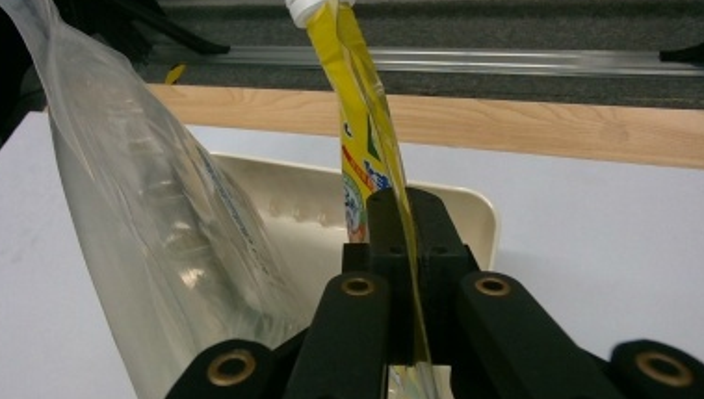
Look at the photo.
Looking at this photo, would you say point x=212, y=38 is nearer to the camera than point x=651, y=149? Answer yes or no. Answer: no
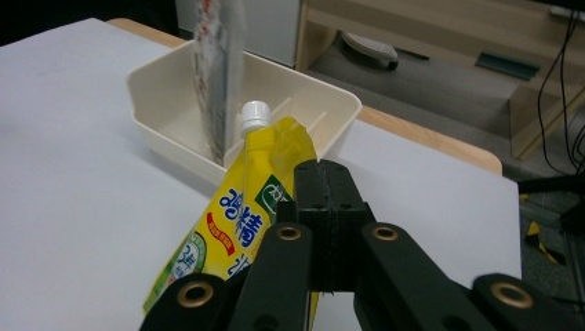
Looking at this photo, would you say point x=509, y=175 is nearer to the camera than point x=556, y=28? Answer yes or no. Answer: no
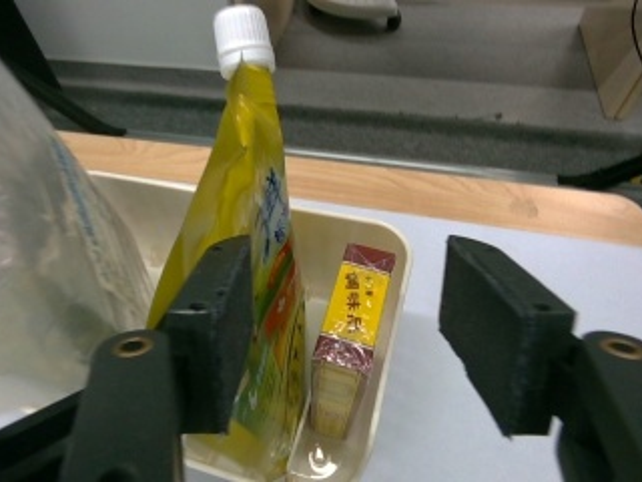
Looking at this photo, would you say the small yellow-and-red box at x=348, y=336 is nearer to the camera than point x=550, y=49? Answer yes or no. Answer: yes
